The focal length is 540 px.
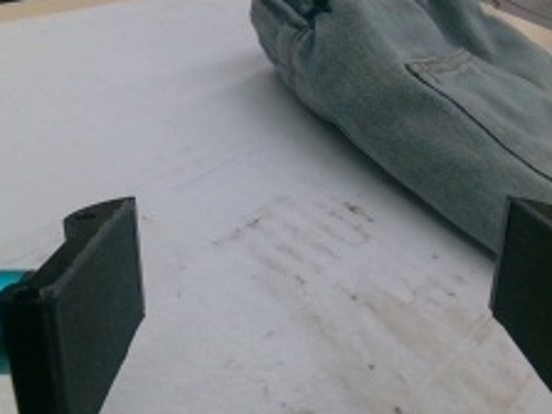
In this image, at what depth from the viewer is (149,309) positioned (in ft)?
0.620

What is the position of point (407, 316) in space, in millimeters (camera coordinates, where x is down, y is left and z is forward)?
(42, -51, 205)

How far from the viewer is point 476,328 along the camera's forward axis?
0.206m

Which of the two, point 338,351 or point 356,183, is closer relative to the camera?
point 338,351

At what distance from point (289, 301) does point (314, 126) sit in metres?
0.133

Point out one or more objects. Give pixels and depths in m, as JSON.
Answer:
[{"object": "shorts", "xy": [474, 92], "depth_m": 0.270}]

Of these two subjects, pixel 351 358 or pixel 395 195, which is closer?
pixel 351 358

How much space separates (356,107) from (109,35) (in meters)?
0.191

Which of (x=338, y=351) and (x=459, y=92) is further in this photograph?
(x=459, y=92)

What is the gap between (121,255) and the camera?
0.310 ft

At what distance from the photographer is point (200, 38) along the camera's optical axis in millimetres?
375

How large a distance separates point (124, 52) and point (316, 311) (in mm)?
225

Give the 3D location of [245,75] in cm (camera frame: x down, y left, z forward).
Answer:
(-8.3, 2.0, 34.1)

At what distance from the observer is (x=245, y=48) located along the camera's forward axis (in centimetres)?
37.4

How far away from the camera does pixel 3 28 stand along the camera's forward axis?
34.4 centimetres

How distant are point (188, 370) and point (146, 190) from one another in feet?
0.313

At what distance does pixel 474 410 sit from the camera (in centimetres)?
17.7

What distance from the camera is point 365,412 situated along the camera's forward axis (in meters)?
0.170
